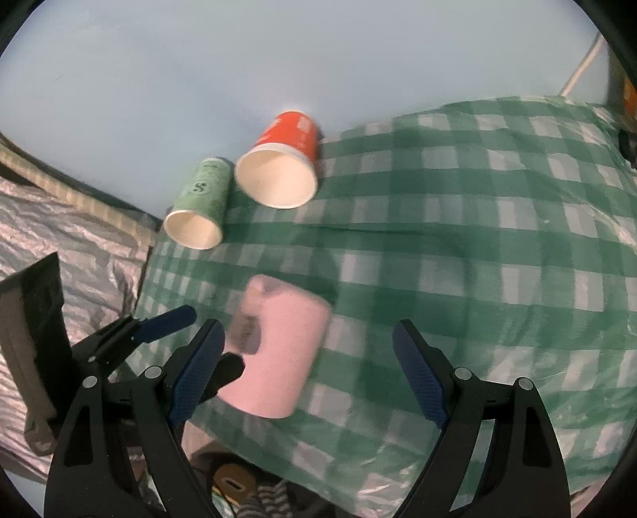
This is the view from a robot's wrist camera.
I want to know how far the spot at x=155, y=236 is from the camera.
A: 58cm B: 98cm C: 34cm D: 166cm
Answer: A
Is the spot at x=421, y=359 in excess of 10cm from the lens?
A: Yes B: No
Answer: B
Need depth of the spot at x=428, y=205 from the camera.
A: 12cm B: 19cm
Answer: B
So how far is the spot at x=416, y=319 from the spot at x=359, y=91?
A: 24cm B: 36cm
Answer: A
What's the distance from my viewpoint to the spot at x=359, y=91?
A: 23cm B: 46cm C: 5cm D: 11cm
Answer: A
